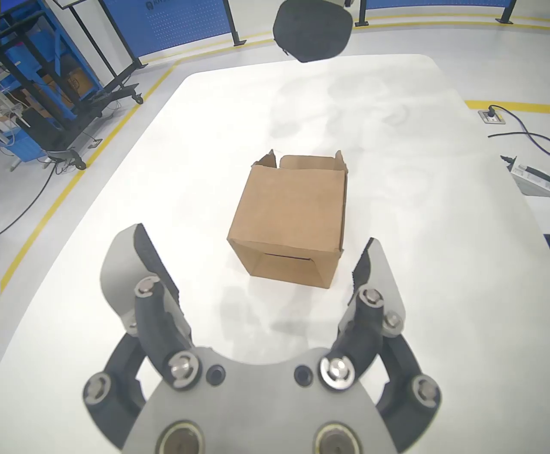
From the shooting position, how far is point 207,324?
204mm

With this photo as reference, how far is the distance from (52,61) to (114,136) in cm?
109.9

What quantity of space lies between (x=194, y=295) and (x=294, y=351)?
0.382ft

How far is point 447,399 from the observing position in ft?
0.47

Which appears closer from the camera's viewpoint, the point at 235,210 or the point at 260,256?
the point at 260,256

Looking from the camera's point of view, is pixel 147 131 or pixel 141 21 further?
pixel 141 21

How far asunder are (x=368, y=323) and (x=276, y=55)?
2.72 meters

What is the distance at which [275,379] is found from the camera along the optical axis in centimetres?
5.8

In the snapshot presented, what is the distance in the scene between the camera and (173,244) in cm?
26.2

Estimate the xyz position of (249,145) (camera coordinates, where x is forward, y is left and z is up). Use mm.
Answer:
(343, 21, 142)

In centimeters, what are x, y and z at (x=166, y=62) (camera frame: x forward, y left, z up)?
(273.0, 133.9, 234.9)

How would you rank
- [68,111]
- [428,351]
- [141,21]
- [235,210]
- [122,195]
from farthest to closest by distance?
[141,21] > [68,111] > [122,195] > [235,210] > [428,351]

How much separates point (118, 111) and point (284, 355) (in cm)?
281.9

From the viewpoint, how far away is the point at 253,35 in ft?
7.73

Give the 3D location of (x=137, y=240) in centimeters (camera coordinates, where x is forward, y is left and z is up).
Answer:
(9.4, 5.8, -0.5)

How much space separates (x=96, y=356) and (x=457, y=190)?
0.45 metres

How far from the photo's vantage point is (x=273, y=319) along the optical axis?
19.7cm

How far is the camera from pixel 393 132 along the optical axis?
11.97 inches

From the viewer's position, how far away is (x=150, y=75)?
2.56 metres

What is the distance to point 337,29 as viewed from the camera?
14.5 centimetres

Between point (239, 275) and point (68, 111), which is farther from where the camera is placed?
point (68, 111)

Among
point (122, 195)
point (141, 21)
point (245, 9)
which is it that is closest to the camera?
point (122, 195)

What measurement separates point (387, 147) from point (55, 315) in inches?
19.38
